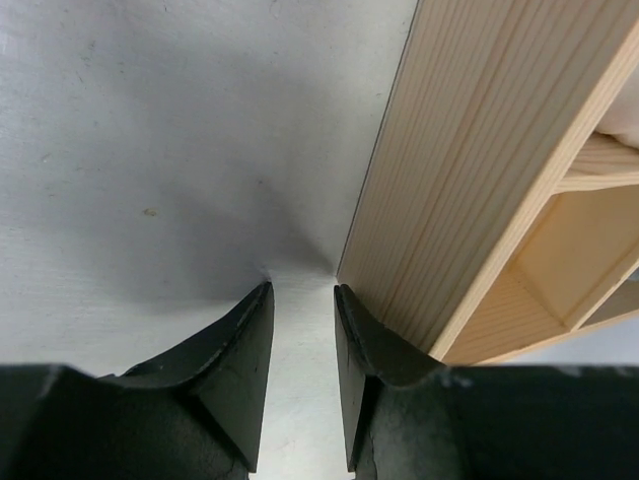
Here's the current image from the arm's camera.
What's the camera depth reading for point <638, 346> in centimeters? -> 51.7 cm.
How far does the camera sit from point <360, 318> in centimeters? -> 10.5 cm.
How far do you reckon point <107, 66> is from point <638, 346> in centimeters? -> 65.9 cm.
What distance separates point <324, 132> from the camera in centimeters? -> 11.6 cm.
